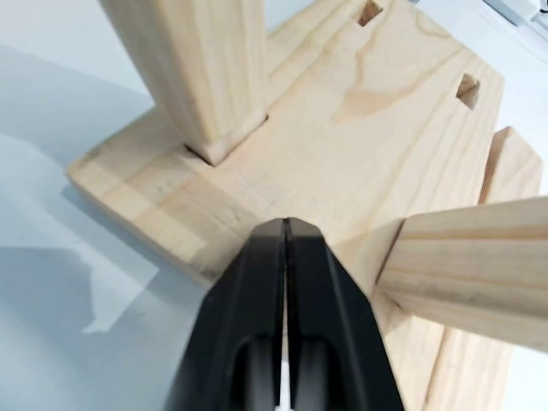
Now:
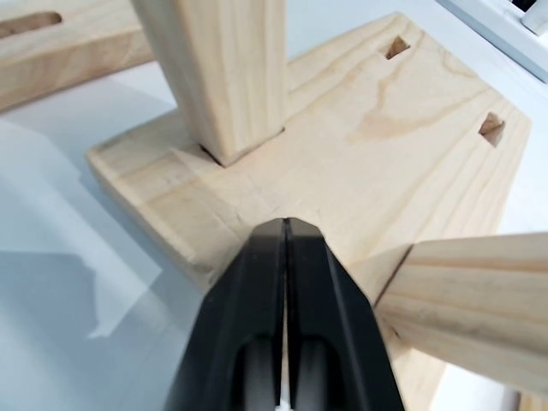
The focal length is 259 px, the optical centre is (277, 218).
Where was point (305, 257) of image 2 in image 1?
on the gripper
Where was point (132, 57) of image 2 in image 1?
out of view
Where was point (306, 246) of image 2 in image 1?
on the gripper
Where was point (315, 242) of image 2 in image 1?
on the gripper
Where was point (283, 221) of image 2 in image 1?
on the gripper
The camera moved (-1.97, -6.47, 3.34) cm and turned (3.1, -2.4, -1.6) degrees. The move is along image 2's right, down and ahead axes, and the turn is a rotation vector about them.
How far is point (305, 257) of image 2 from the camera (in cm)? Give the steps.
Match in image 1: it moves with the camera, so can't triangulate
Depth by eye ≈ 7.1 cm
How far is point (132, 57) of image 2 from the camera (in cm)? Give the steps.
Match in image 1: out of view, so can't triangulate
Depth by eye ≈ 15.2 cm
